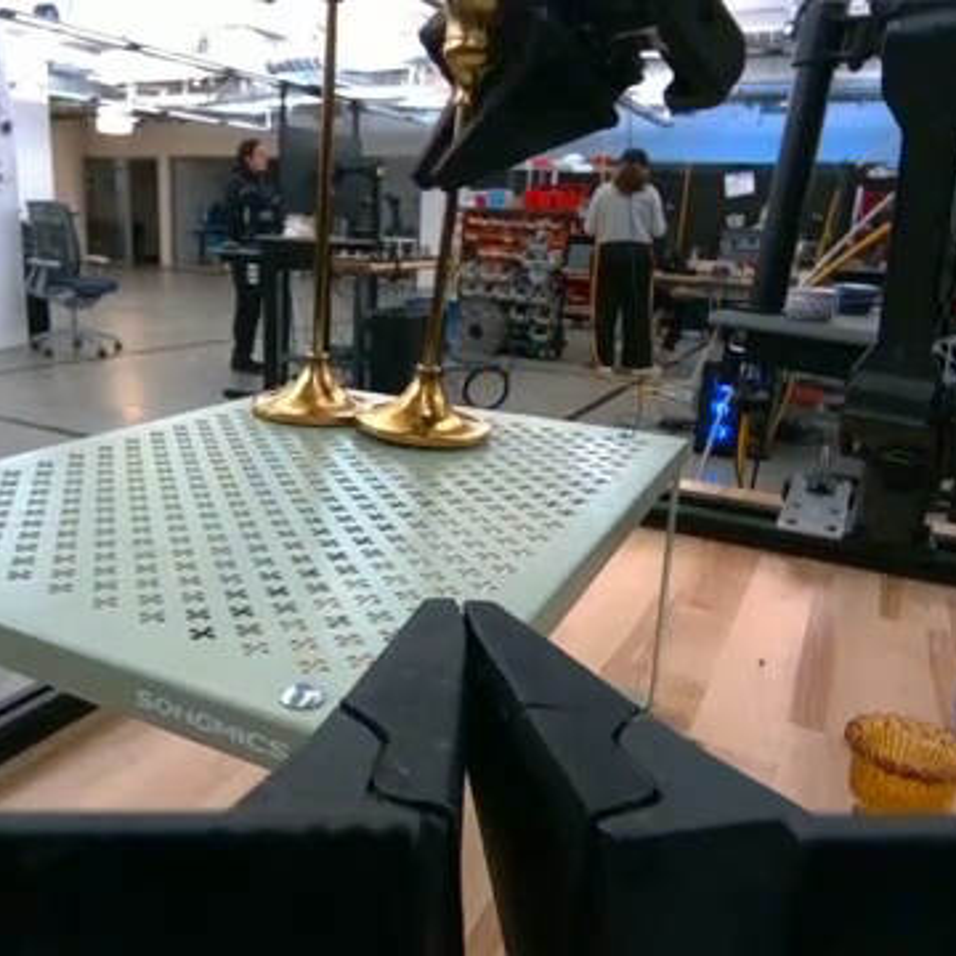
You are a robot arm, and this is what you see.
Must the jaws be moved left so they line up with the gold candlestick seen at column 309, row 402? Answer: yes
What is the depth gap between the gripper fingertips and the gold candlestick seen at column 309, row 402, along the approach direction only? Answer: approx. 418 millimeters
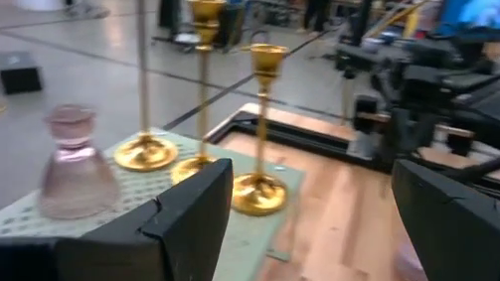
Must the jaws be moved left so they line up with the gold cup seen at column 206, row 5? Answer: yes
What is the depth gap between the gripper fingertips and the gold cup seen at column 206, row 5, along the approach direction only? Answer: approx. 197 millimeters
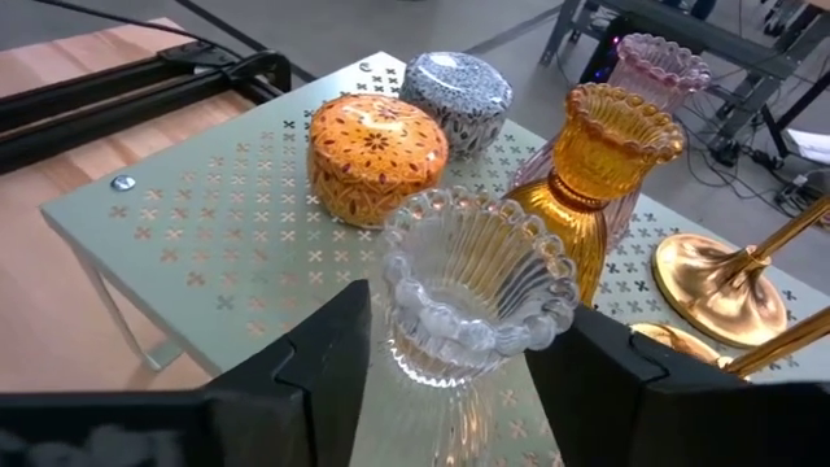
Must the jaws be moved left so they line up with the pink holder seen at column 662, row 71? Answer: no
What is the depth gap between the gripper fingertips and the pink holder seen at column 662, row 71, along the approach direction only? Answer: approx. 85 millimeters
